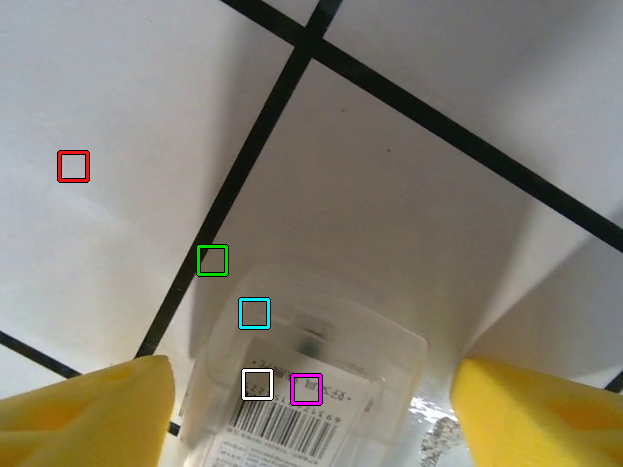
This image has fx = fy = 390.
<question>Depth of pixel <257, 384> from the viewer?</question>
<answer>approximately 0.080 m</answer>
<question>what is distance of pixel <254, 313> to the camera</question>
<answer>approximately 0.085 m</answer>
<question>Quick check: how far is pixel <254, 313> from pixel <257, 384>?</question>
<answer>approximately 0.015 m</answer>
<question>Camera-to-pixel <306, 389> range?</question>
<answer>approximately 0.080 m</answer>
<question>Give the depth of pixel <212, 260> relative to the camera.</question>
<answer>approximately 0.089 m</answer>
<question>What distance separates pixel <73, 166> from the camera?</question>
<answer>approximately 0.085 m</answer>
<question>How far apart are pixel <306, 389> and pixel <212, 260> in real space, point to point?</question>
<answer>approximately 0.035 m</answer>
